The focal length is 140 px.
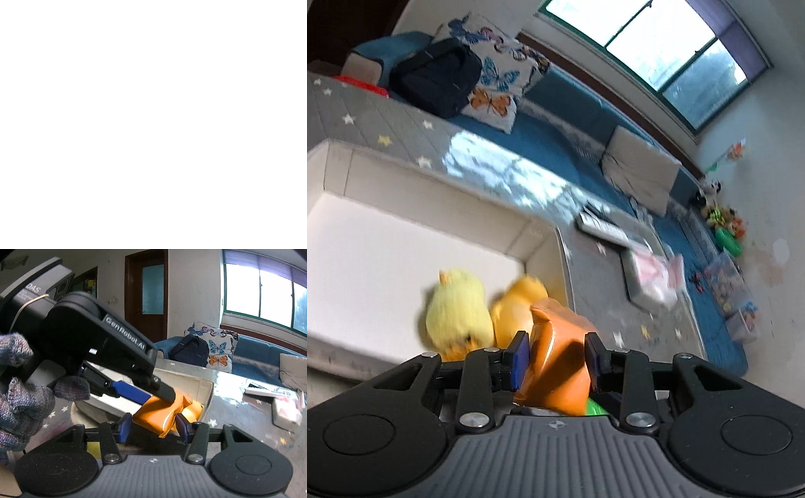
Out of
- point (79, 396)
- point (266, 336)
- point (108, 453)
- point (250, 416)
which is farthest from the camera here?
point (266, 336)

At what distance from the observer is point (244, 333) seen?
172.9 cm

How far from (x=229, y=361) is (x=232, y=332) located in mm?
385

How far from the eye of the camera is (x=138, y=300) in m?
2.35

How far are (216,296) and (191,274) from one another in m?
0.49

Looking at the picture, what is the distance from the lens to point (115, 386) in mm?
173

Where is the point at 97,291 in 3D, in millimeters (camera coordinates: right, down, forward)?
(-1257, -1986, 2423)

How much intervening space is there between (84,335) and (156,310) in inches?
102.45

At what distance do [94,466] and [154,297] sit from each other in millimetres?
2735

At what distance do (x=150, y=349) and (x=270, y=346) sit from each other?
192.9 centimetres

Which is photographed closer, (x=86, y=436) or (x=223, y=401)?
(x=86, y=436)

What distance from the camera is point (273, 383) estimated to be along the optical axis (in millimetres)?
1153

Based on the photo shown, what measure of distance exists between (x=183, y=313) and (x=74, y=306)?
2116 mm

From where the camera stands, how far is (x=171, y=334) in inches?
82.88

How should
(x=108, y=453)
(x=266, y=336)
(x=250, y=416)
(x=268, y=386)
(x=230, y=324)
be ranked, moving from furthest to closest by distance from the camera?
1. (x=230, y=324)
2. (x=266, y=336)
3. (x=268, y=386)
4. (x=250, y=416)
5. (x=108, y=453)

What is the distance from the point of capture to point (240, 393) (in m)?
0.41

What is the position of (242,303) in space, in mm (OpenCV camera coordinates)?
(1515, -1372, 1818)

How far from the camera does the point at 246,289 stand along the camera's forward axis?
1641 millimetres

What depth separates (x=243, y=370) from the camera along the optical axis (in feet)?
4.63

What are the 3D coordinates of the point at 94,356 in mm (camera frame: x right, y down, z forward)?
(-46, -21, 101)

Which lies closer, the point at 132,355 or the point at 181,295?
the point at 132,355

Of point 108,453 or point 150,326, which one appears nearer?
point 108,453

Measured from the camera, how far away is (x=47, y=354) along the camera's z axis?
8.7 cm
